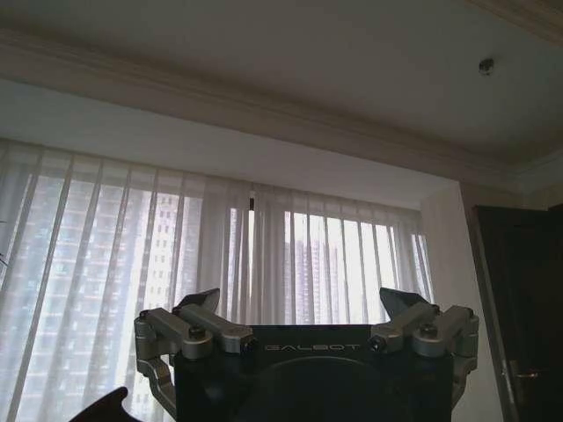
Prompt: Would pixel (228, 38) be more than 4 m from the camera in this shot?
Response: no

